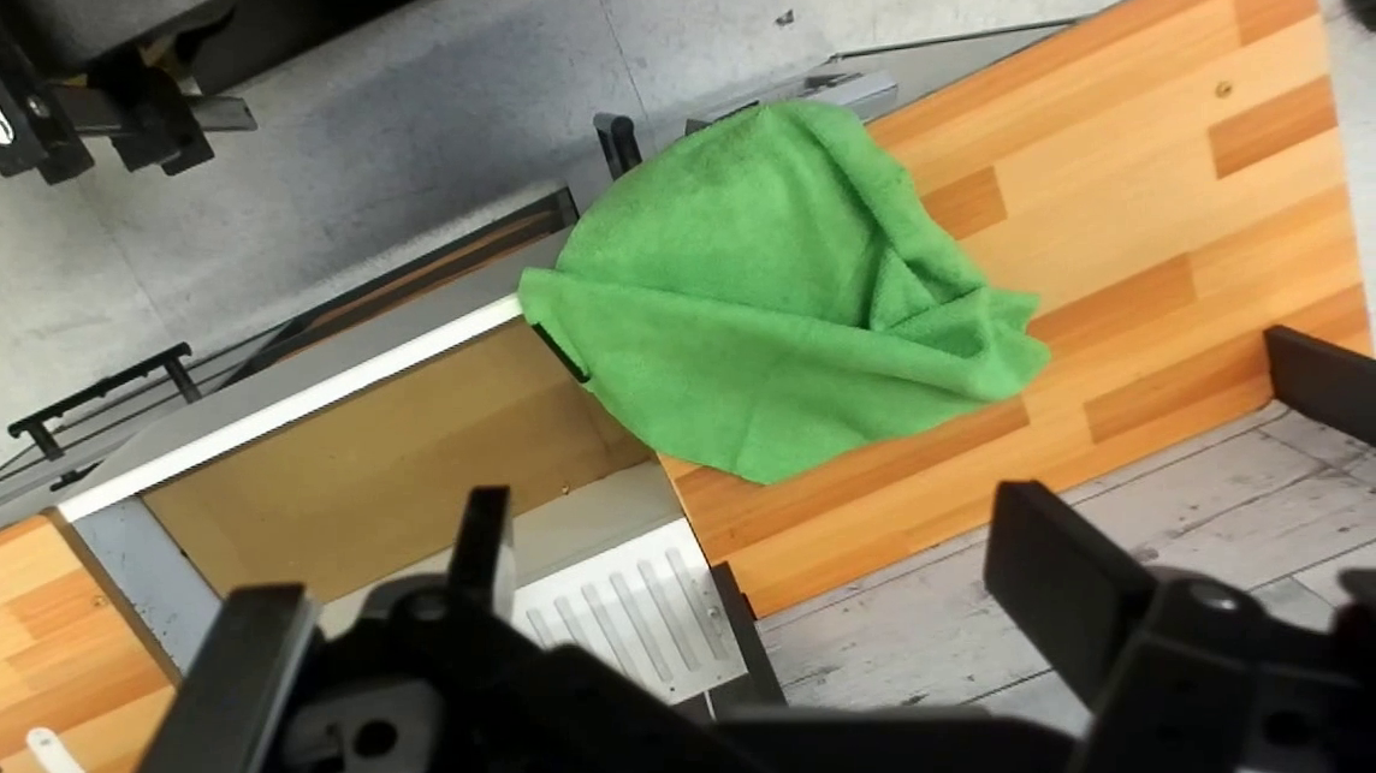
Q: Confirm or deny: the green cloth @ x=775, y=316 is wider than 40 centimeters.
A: No.
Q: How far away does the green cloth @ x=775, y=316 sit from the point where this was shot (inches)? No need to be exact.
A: 17
